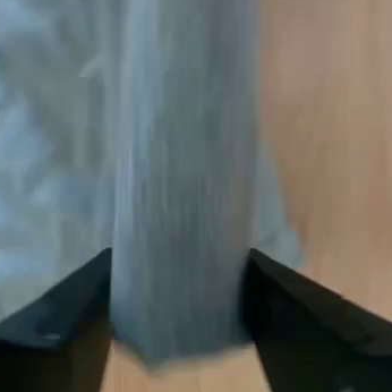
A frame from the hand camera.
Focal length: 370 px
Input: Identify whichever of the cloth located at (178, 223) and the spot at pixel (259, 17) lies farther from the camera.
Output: The spot at pixel (259, 17)
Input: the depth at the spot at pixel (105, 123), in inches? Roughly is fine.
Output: Roughly 7 inches
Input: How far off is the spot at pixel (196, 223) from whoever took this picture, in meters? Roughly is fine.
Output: Roughly 0.08 meters
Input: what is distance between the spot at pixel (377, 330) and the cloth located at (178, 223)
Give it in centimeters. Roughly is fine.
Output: Roughly 4 centimeters
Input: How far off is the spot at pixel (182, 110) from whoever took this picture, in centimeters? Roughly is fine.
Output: Roughly 8 centimeters
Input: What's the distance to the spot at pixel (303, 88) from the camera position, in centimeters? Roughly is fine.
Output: Roughly 17 centimeters
